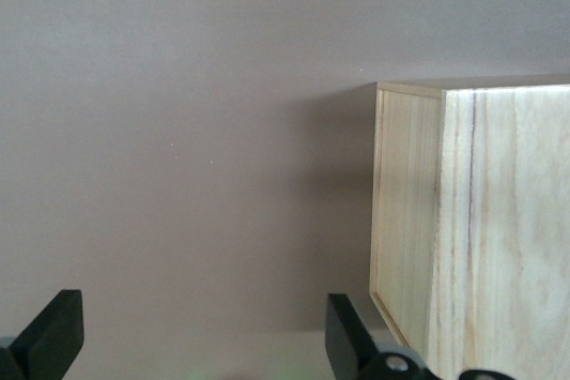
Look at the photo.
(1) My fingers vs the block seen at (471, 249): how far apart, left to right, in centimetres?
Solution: 26.5 cm right
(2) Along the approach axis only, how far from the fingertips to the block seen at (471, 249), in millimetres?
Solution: 270 mm
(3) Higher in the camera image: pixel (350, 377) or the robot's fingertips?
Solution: the robot's fingertips
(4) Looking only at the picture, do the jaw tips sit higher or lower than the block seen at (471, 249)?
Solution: lower
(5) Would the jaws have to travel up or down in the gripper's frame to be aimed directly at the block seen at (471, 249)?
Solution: down
